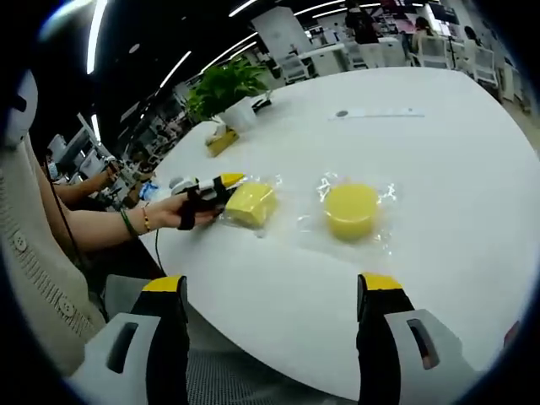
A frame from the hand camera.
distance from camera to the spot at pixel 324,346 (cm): 15
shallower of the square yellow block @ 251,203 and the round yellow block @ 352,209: round yellow block
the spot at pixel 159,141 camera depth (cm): 430
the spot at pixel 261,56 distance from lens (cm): 383
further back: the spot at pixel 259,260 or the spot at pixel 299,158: spot at pixel 299,158
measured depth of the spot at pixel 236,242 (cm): 33
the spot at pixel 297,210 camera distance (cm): 31
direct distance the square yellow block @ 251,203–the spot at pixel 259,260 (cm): 10
